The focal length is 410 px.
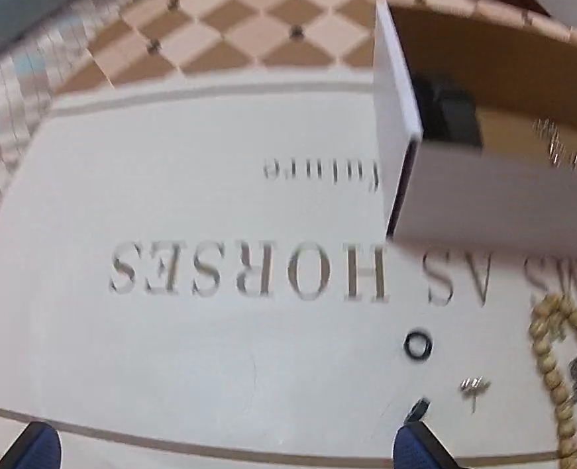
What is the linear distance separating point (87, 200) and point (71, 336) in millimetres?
90

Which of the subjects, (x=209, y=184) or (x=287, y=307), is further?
(x=209, y=184)

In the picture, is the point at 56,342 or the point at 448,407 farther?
the point at 56,342

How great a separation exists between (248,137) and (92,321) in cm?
14.2

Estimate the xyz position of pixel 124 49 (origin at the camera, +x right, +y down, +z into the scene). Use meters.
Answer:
(-0.140, -0.176, 0.323)

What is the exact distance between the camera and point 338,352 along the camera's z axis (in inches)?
6.90

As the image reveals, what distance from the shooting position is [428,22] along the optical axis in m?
0.210

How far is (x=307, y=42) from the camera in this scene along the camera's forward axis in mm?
301

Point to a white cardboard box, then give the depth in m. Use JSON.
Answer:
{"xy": [533, 201], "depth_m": 0.160}

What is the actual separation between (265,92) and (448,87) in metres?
0.127

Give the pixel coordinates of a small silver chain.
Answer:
(556, 152)

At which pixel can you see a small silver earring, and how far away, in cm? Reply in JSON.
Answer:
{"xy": [475, 387], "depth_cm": 16.3}

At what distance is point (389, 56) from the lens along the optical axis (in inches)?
7.06

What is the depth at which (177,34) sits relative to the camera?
0.325 meters

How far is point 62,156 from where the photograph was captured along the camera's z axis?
25.6cm

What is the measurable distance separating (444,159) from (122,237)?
0.169 metres

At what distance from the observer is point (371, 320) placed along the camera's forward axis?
0.599 feet

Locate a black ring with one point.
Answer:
(419, 347)

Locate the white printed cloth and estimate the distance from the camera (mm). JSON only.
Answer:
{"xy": [189, 373], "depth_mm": 173}

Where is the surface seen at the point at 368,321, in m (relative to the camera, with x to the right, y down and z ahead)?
(0.038, 0.039, 0.182)

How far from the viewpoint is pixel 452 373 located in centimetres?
16.7

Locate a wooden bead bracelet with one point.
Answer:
(570, 387)

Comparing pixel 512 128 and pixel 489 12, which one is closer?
pixel 512 128
